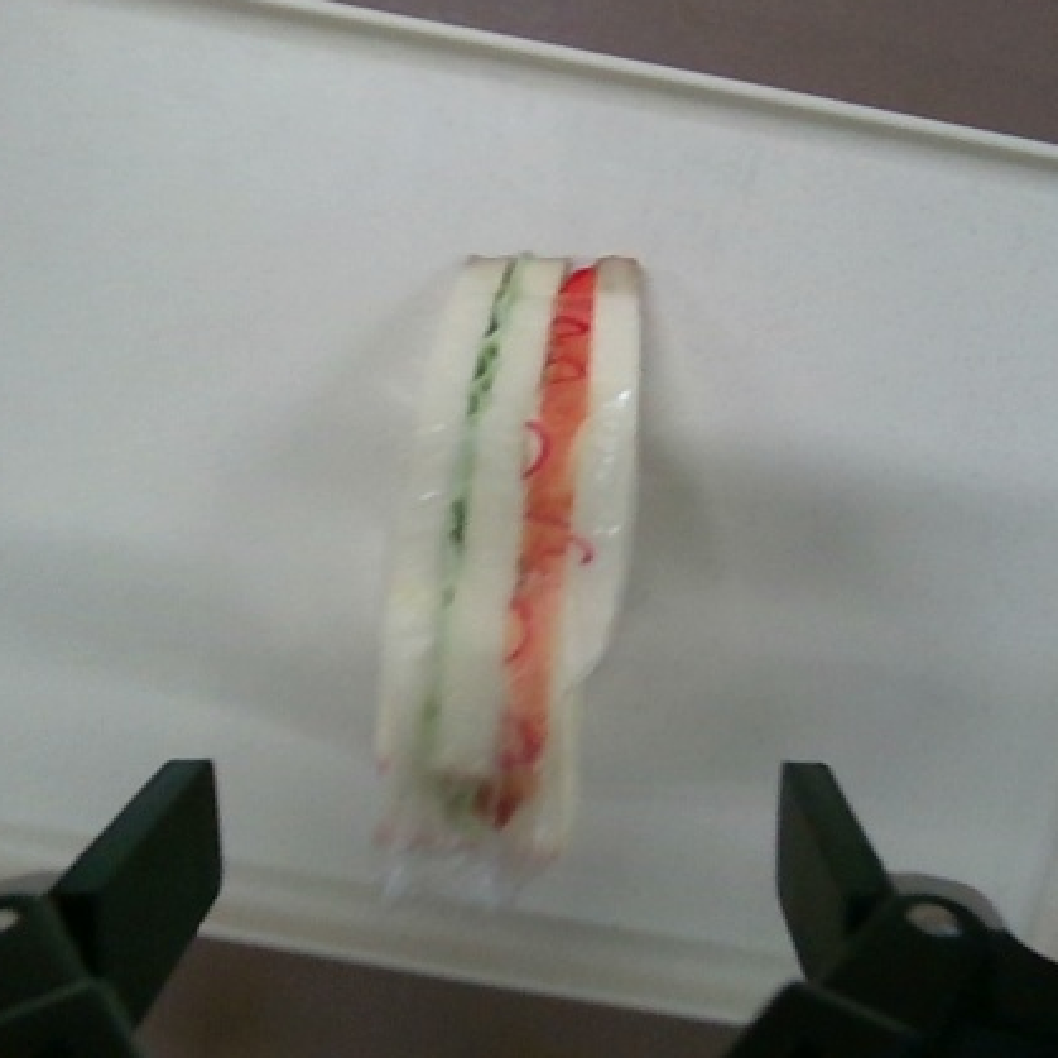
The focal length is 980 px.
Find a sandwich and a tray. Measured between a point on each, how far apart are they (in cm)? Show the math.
Sandwich: pixel (513, 551), depth ~ 21.3 cm
Tray: pixel (71, 352), depth ~ 26.7 cm
Difference across the image ~ 13.4 cm
Depth difference = 26.7 - 21.3 = 5.4 cm
Distance = sqrt(difference across the image**2 + depth difference**2) = sqrt(13.4**2 + 5.4**2) = 14.4 cm
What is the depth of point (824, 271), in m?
0.259
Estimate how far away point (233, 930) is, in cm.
30.3
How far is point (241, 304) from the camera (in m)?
0.264
